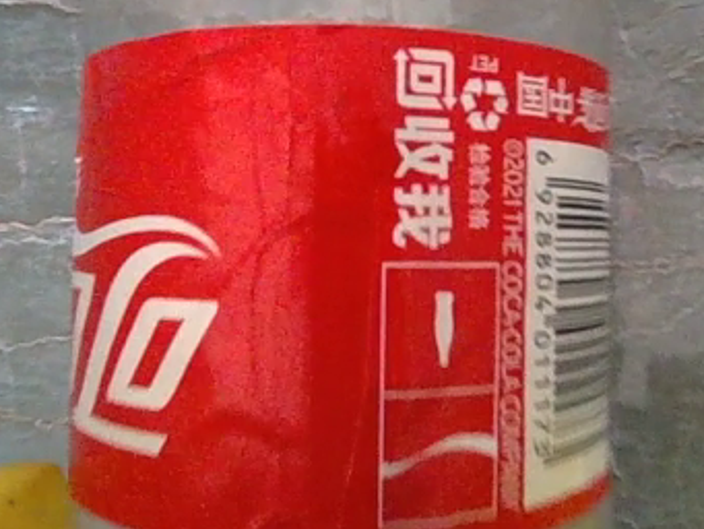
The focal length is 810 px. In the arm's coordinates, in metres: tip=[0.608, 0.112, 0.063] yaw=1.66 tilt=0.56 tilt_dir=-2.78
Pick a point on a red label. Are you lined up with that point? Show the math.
Red label: pixel (337, 327)
Where the gripper would land: (401, 499)
Gap right in the image ≈ -0.001 m
Gap up in the image ≈ 0.021 m
Image right, in the arm's axes = (cos(yaw), sin(yaw)) = (cos(1.66), sin(1.66)) = (-0.089, 0.996)
Image up, in the arm's axes = (-sin(yaw), cos(yaw)) = (-0.996, -0.089)
Move = gap right · image right + gap up · image up = -0.001 · (-0.089, 0.996) + 0.021 · (-0.996, -0.089) = (-0.021, -0.003) m
Goal = tip + move = (0.608, 0.112) + (-0.021, -0.003) = (0.587, 0.109) m
Length of the move = √((-0.021)² + (-0.003)²) = 0.021 m
Lined up (within 0.02 m)? 0.021 ≥ 0.02, so no
